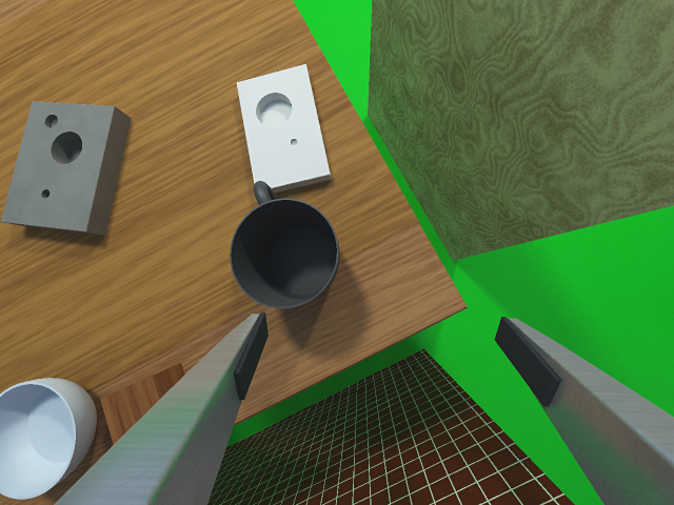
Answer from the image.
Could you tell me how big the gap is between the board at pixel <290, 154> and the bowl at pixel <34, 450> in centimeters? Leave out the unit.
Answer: 23
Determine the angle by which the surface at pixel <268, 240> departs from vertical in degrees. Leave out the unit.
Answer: 7
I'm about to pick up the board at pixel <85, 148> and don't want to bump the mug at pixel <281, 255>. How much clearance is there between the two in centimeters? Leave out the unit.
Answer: 17
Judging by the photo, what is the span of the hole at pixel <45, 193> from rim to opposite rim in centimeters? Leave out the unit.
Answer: 1
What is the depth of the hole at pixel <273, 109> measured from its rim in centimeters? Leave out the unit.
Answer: 1
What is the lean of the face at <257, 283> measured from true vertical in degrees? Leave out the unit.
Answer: 4
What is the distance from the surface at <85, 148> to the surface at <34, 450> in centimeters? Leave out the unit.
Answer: 28
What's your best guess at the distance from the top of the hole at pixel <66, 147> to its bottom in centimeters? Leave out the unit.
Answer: 2
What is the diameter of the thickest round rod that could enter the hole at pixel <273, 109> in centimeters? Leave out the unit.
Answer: 4
